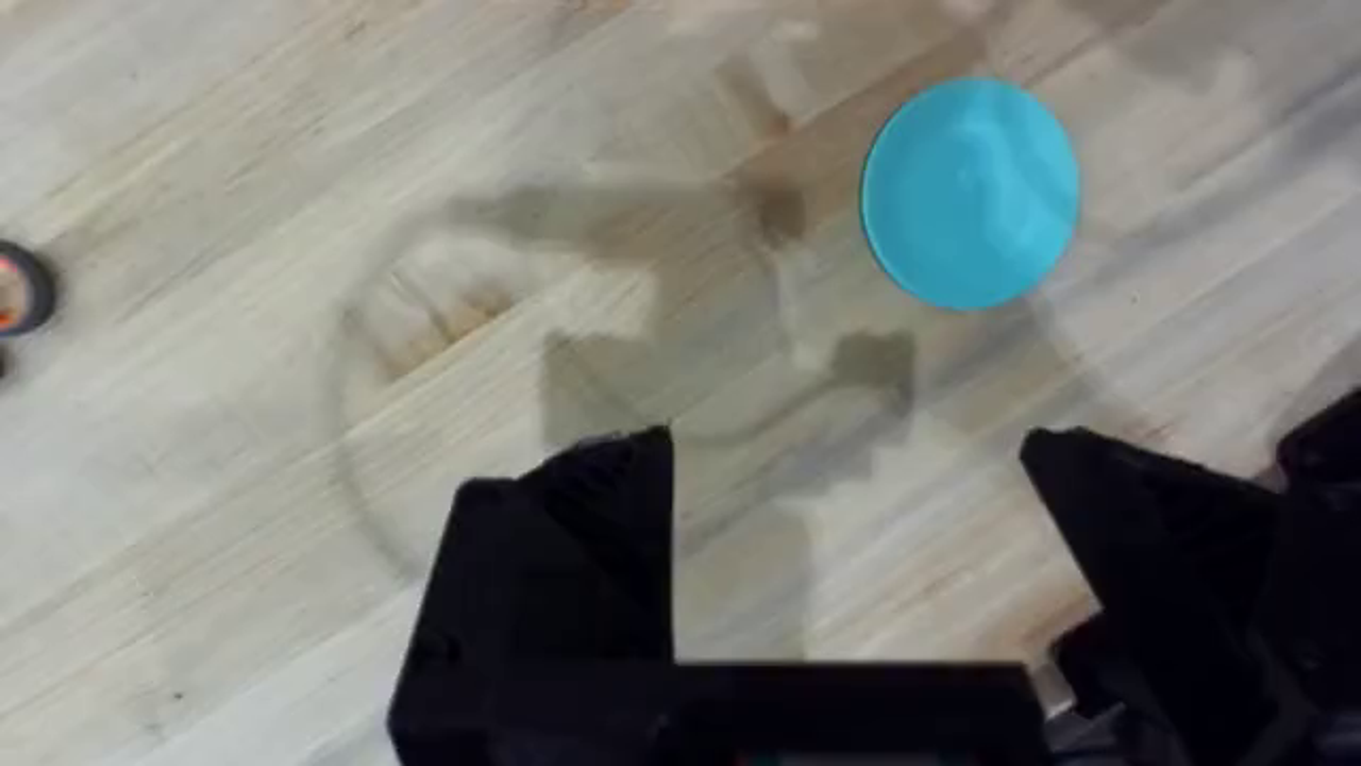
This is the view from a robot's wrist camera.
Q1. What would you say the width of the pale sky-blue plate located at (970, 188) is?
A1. approximately 0.115 m

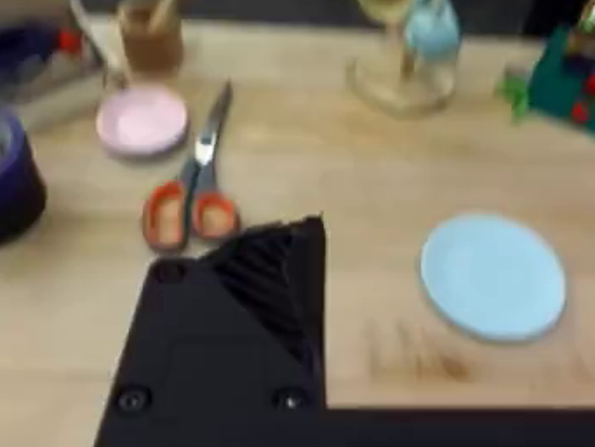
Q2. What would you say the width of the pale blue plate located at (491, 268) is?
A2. approximately 0.114 m

